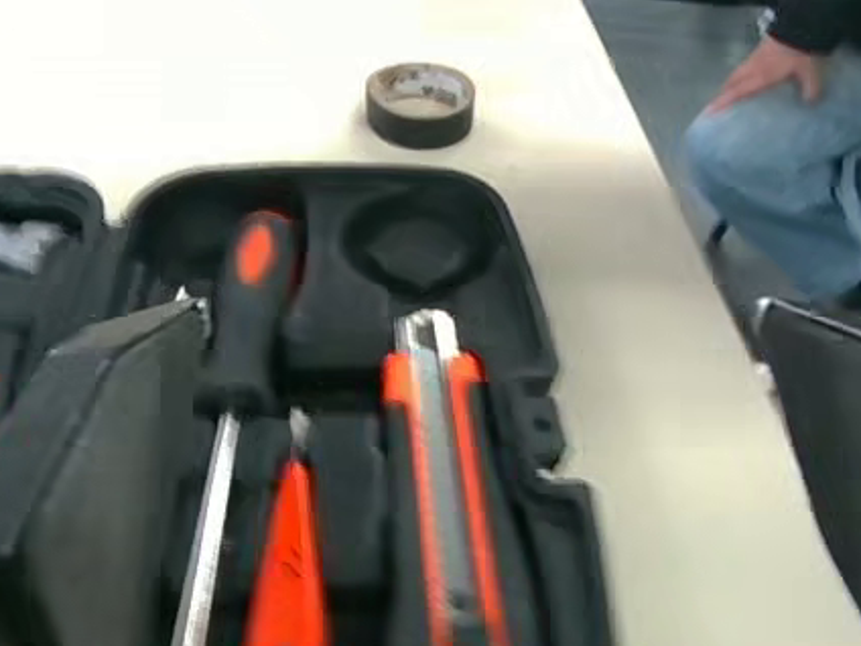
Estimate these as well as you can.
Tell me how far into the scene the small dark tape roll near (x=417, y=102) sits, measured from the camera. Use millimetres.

I'd estimate 385 mm.

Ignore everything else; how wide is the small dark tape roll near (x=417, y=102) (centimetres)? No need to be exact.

I'd say 5 cm.

